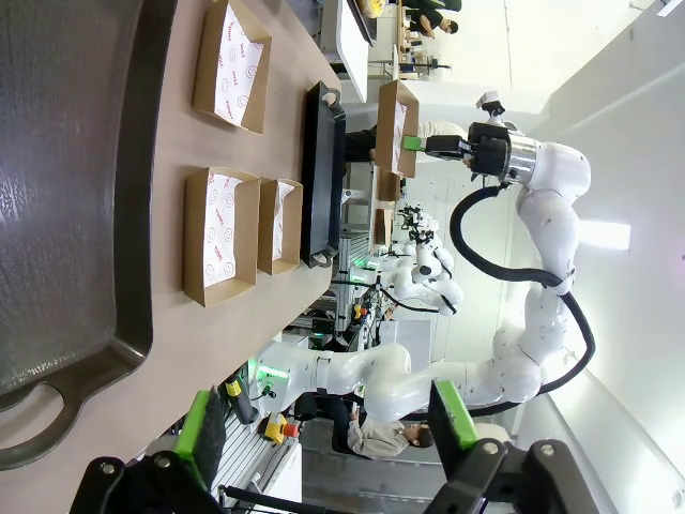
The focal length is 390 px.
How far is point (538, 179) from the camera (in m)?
0.595
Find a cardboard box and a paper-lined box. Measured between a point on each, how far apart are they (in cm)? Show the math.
Cardboard box: pixel (289, 261), depth ≈ 71.2 cm
Paper-lined box: pixel (222, 195), depth ≈ 45.3 cm
Difference in the image plane ≈ 9.5 cm
Depth difference = 71.2 - 45.3 = 25.9 cm
Total distance = sqrt(difference in the image plane^2 + depth difference^2) = sqrt(9.5^2 + 25.9^2) = 27.6 cm
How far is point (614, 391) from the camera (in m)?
2.249
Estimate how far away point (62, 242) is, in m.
0.225
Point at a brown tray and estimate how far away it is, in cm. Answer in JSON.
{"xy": [81, 64], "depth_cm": 21.2}
